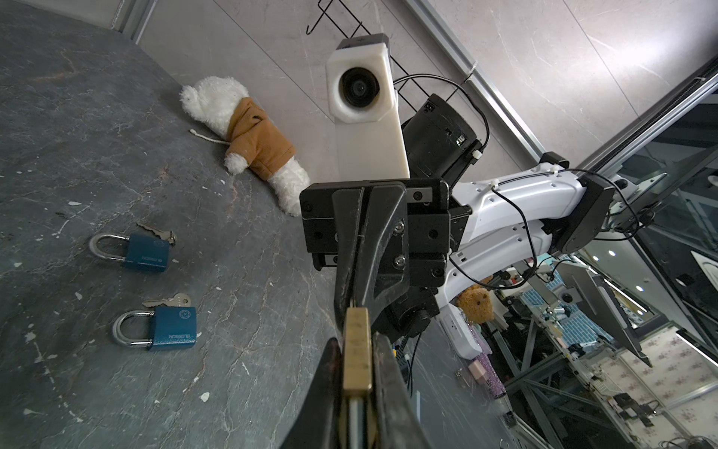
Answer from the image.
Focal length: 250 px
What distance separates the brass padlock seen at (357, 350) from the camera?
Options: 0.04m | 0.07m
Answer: 0.07m
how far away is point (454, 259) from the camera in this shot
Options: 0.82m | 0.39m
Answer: 0.39m
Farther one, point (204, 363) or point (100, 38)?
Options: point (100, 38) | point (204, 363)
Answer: point (100, 38)
